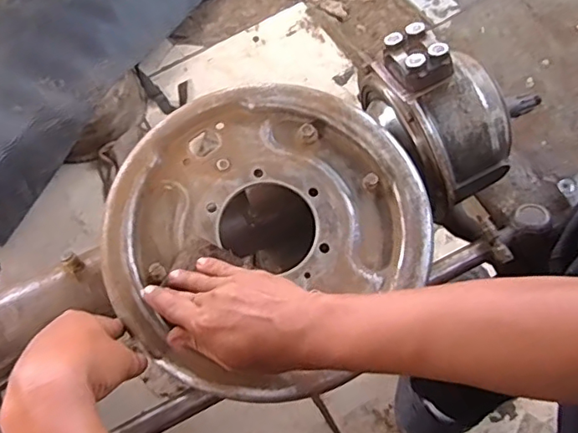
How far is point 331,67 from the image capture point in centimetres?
101.4

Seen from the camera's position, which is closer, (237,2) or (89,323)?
(89,323)

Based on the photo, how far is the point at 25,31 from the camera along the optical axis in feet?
2.966

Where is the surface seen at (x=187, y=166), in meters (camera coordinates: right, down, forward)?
(-0.100, -0.049, 0.523)

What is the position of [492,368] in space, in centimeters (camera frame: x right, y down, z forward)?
(12.9, 9.6, 33.9)

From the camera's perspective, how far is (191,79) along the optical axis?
1.005 meters

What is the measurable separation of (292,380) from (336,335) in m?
0.097

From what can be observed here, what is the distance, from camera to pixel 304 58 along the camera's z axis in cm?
102.6

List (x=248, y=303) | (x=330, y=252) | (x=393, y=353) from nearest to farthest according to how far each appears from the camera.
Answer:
(x=393, y=353) → (x=248, y=303) → (x=330, y=252)

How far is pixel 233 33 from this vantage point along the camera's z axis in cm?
105.4

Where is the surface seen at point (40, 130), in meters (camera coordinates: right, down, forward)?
(-0.390, -0.134, 0.831)

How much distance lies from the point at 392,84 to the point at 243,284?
267 millimetres

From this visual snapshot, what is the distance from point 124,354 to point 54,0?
80.1 cm

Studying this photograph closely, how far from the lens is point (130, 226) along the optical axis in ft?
1.633

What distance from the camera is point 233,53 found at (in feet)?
3.380

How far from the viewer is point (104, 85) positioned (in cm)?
87.5

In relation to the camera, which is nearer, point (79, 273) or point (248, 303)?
point (248, 303)

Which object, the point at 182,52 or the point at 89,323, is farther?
the point at 182,52

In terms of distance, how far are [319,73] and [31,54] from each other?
0.503 m

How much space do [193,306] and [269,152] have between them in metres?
0.177

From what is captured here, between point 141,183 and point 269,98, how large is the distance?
153 mm

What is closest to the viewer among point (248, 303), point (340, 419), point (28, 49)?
point (248, 303)

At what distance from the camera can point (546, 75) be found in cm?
97.4
